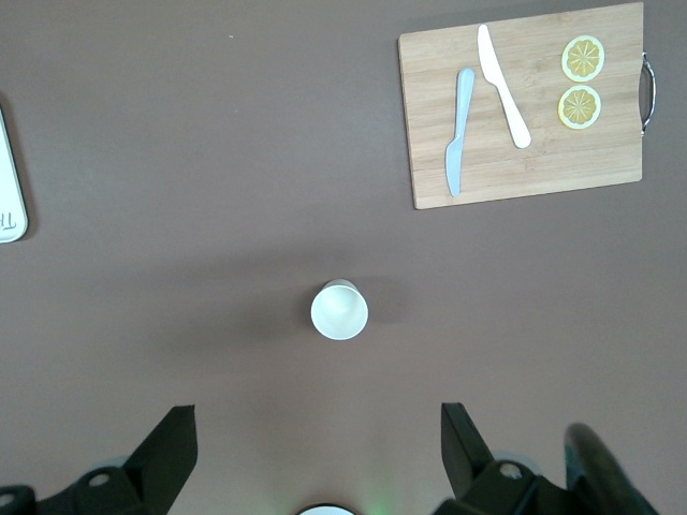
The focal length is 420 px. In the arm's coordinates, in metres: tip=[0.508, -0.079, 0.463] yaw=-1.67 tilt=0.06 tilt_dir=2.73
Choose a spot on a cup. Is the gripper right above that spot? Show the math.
Cup: at (339, 306)
Going straight down, the gripper lands at: (341, 245)
Gap right in the picture ≈ -0.002 m
Gap up in the picture ≈ -0.074 m
Picture right, in the arm's axes = (cos(yaw), sin(yaw)) = (cos(-1.67), sin(-1.67)) = (-0.099, -0.995)
Picture up, in the arm's axes = (-sin(yaw), cos(yaw)) = (0.995, -0.099)
Move = gap right × picture right + gap up × picture up = -0.002 × (-0.099, -0.995) + (-0.074) × (0.995, -0.099) = (-0.073, 0.009) m
Target = tip + move = (0.508, -0.079) + (-0.073, 0.009) = (0.435, -0.070) m
Distance to move = √((-0.073)² + 0.009²) = 0.074 m
Lined up (within 0.02 m)? 0.074 ≥ 0.02, so no
